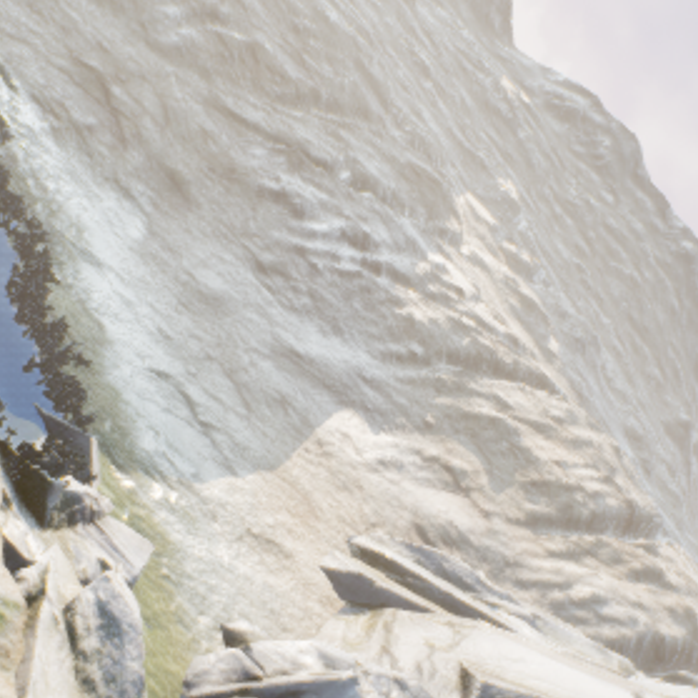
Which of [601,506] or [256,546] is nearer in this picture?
[256,546]

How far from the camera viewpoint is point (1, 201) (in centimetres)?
1852

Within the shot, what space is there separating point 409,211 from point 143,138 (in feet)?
69.9

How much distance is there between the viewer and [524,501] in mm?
33204

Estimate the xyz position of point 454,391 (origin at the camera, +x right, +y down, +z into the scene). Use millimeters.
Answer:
(4736, 1990, 35481)

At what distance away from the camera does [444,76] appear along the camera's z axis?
75.4 meters

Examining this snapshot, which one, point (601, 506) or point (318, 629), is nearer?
point (318, 629)

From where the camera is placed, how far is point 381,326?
113ft

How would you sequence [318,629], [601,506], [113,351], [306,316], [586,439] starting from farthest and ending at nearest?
1. [586,439]
2. [601,506]
3. [306,316]
4. [113,351]
5. [318,629]

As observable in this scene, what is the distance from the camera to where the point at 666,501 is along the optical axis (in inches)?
2555

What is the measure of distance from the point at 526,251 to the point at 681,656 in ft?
135

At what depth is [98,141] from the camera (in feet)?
83.9

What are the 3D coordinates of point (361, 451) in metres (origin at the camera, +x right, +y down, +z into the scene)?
(0.48, 3.62, 27.51)

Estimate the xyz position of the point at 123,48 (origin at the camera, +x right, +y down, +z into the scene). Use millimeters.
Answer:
(-8253, -10976, 30488)

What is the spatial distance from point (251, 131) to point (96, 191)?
13.5 metres

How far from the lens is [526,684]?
17.0 meters

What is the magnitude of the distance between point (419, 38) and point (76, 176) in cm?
5896

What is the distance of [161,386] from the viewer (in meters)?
19.8

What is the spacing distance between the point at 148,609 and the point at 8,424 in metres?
3.74

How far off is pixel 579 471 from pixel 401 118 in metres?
27.9

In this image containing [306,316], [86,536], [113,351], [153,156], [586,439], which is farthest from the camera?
[586,439]

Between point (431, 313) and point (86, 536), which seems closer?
point (86, 536)

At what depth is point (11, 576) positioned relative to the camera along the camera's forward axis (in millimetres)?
9740
